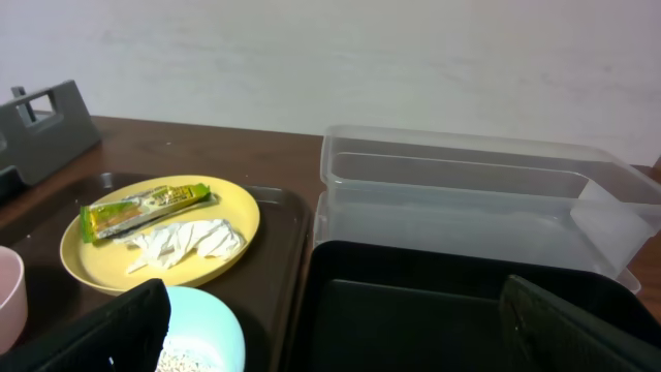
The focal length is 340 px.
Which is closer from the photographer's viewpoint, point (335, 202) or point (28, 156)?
point (335, 202)

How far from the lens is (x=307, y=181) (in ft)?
1.557

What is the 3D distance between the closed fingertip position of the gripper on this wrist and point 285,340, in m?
0.187

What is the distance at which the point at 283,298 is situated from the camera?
294 mm

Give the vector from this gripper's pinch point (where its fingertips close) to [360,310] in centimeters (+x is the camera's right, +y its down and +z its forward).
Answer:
(2.9, 7.4, 19.6)

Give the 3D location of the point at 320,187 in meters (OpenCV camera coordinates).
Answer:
(-0.009, 0.004, 0.462)

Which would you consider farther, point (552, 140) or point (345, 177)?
point (552, 140)

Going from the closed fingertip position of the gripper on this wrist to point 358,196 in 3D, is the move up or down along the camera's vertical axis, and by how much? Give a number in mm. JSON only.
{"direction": "up", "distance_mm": 24}

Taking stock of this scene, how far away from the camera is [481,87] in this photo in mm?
552

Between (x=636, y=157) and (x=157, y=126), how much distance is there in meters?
0.860

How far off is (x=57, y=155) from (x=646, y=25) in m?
0.860

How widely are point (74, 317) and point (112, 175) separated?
218 mm

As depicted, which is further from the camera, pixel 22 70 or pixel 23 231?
pixel 22 70

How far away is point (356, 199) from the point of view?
11.31 inches

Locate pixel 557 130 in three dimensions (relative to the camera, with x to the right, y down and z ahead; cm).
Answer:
(39.9, -9.3, 57.8)

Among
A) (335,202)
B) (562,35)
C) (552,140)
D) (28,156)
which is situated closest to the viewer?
(335,202)

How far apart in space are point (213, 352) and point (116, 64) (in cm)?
56.0

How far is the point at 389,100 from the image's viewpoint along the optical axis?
57.6 centimetres

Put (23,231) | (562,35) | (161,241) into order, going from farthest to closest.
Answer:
1. (562,35)
2. (23,231)
3. (161,241)

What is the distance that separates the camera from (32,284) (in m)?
0.291

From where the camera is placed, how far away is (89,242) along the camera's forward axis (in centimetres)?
32.6

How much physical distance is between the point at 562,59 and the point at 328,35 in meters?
0.368

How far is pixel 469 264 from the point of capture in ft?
0.987

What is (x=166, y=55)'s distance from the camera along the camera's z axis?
56.6 centimetres

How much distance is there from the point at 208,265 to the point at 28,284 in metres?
0.152

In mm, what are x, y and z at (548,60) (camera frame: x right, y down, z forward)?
(349, -195, 523)

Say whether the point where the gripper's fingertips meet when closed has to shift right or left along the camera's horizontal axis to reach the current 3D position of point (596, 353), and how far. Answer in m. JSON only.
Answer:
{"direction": "right", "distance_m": 0.051}
